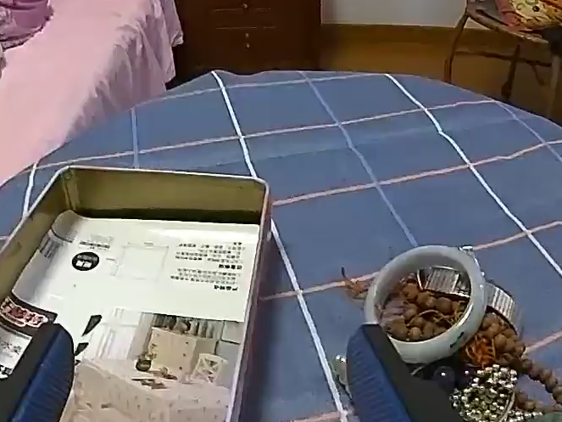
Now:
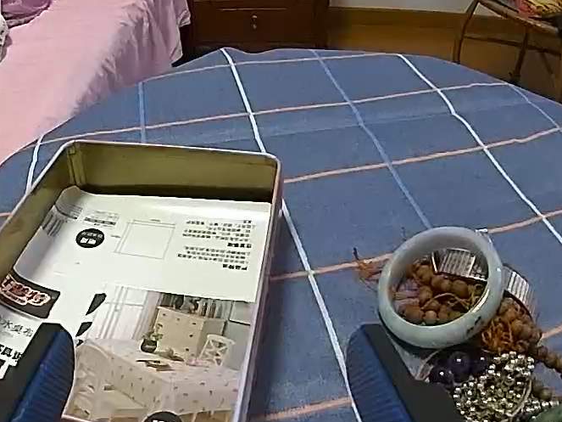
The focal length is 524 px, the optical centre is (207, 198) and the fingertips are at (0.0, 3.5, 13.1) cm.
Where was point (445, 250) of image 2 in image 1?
[430, 268]
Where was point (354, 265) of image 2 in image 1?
[342, 284]
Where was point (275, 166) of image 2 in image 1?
[263, 189]
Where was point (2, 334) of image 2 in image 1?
[1, 354]
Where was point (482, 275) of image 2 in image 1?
[465, 292]
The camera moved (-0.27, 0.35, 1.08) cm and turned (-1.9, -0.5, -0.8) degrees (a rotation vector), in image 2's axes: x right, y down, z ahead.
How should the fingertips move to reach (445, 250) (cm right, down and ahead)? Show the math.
Same point in image 1: (430, 268)
Lens distortion: too large to triangulate
Depth by eye ≈ 27.6 cm
Right of the camera ≈ 13.6 cm
Down from the camera ≈ 3.0 cm
Offset = (right, down, depth) − fingertips = (13.6, 3.0, 27.6) − (0.0, 3.5, 13.1) = (13.6, -0.5, 14.5) cm
Between the fingers? no
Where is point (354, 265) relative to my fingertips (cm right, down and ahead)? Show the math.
Same point in image 1: (342, 284)
Lens distortion: small
Corrected for the turn = (342, 284) rotated by (1.9, 0.5, 0.8) degrees = (345, 268)
Disparity in x = 345 − 354 = -9 px, too small to triangulate
Depth by eye ≈ 30.8 cm
Right of the camera ≈ 8.9 cm
Down from the camera ≈ 4.1 cm
Offset = (right, down, depth) − fingertips = (8.9, 4.1, 30.8) − (0.0, 3.5, 13.1) = (8.9, 0.6, 17.7) cm
Between the fingers? no
